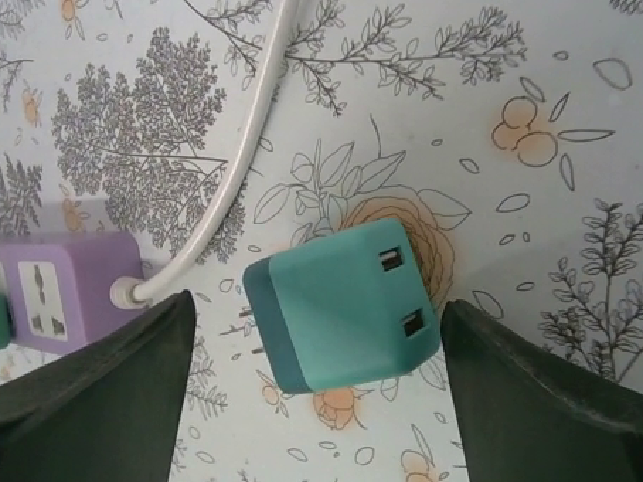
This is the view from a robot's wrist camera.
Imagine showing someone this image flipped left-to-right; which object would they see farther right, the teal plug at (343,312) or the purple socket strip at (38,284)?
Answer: the purple socket strip
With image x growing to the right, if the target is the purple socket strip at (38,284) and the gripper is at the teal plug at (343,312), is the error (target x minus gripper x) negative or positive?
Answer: negative
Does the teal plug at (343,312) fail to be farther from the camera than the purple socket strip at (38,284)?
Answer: yes
